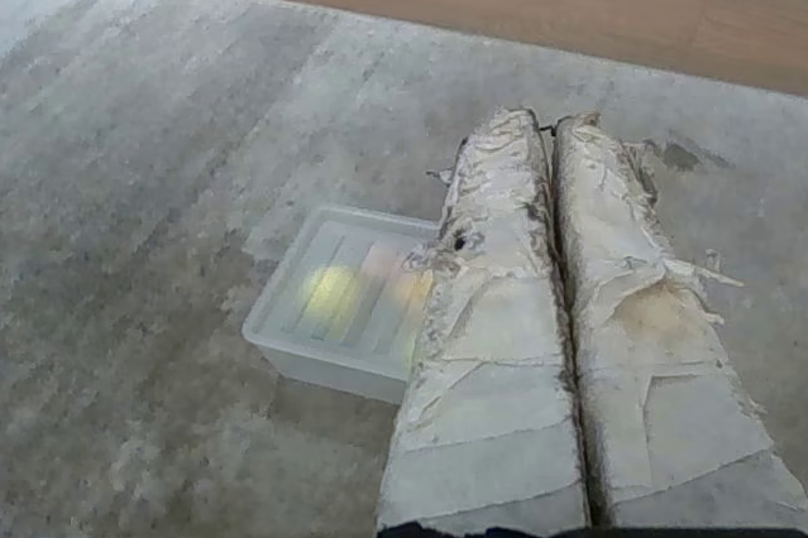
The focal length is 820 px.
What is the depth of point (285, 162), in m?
1.040
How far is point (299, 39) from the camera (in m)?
1.216
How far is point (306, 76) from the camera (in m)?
1.156
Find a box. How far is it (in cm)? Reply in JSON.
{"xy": [321, 361], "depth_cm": 74.6}
